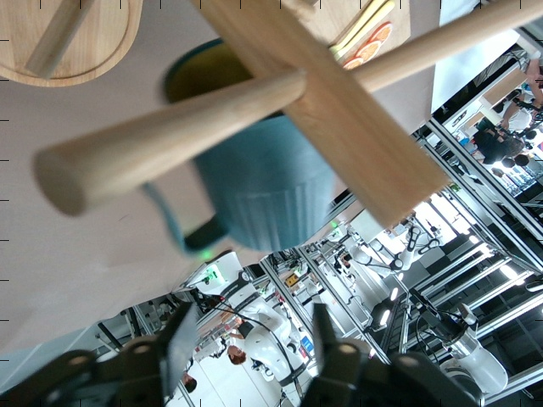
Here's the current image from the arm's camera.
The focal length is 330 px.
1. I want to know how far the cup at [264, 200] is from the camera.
5.9 in
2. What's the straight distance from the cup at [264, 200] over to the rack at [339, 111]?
2.5 in
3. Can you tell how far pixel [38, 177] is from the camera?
2.9 in
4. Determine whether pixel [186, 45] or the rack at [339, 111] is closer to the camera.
the rack at [339, 111]
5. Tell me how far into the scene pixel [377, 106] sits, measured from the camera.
3.8 in
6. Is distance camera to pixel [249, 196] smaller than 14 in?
yes
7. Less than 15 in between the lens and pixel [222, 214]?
yes
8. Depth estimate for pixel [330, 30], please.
19.1 in
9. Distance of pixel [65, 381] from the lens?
3.8 in
